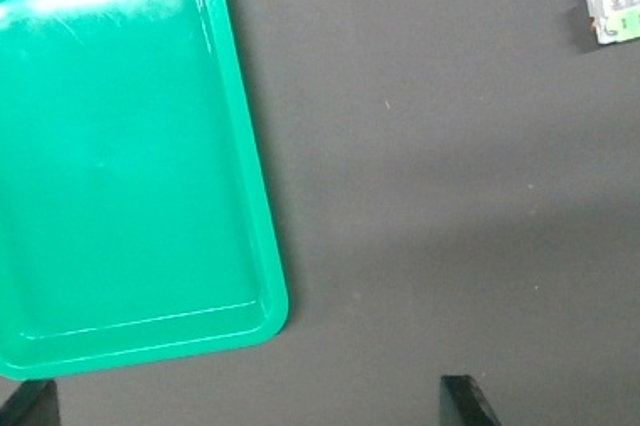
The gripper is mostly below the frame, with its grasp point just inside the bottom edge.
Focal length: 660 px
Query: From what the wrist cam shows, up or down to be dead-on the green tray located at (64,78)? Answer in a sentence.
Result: The gripper should go up.
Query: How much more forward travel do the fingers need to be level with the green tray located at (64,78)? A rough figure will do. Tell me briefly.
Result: The green tray located at (64,78): 360mm.
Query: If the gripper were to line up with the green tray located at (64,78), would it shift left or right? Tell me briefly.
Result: Confirmed: left.
